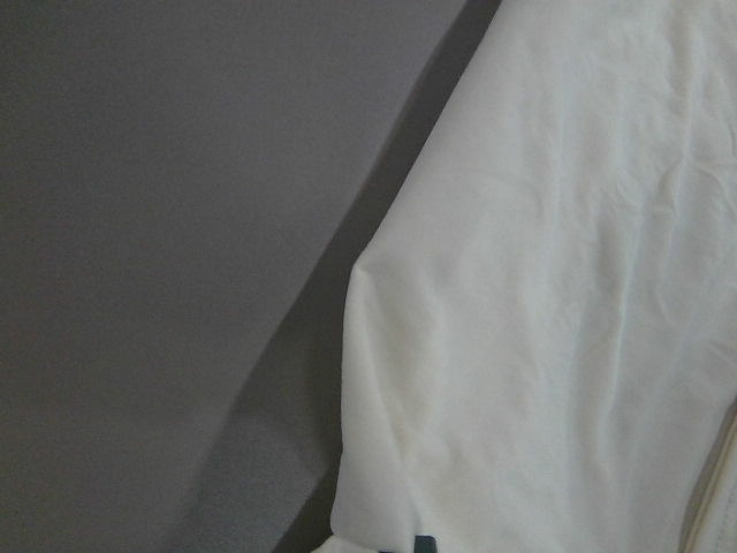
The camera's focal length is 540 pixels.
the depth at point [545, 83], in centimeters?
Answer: 22.0 cm.
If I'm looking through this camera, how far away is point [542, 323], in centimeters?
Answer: 21.5 cm.
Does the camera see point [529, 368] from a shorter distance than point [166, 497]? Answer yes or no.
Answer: No.
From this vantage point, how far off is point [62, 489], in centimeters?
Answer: 16.9 cm.
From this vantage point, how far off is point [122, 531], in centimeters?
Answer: 17.4 cm.
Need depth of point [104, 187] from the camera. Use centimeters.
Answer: 17.3 cm.
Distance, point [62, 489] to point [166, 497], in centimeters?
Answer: 3.1 cm.
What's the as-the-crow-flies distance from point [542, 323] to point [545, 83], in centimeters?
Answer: 9.8 cm.
